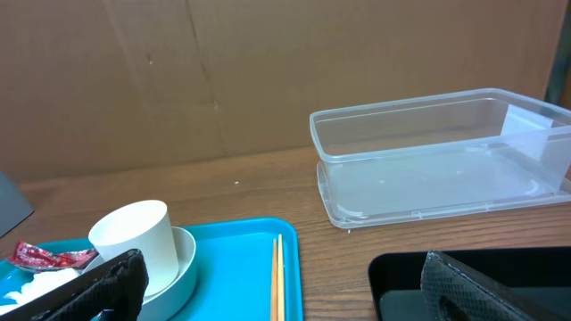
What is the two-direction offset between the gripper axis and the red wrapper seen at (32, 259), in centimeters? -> left by 32.3 cm, down by 19.8 cm
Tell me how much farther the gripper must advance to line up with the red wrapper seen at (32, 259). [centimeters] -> 20.7 cm
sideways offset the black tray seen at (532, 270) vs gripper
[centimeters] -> right by 22.1 cm
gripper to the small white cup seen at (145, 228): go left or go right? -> left
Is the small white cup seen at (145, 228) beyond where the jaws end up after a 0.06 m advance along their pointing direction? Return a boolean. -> true
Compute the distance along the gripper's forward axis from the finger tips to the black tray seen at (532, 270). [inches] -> 4.8 in
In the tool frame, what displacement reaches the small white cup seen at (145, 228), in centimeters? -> left by 13.3 cm, down by 10.5 cm, forward by 15.3 cm
